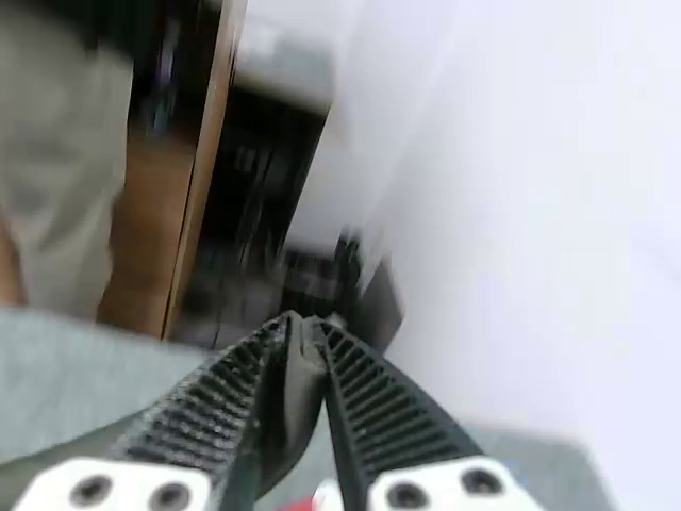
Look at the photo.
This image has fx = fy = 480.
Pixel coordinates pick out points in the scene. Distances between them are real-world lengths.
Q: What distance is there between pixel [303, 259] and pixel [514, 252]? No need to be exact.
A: Close to 86 centimeters.
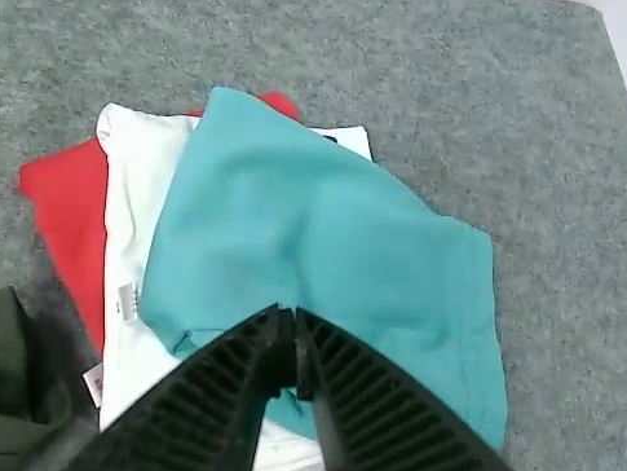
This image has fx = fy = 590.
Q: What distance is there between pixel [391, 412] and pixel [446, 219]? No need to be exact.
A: Close to 21 centimeters.
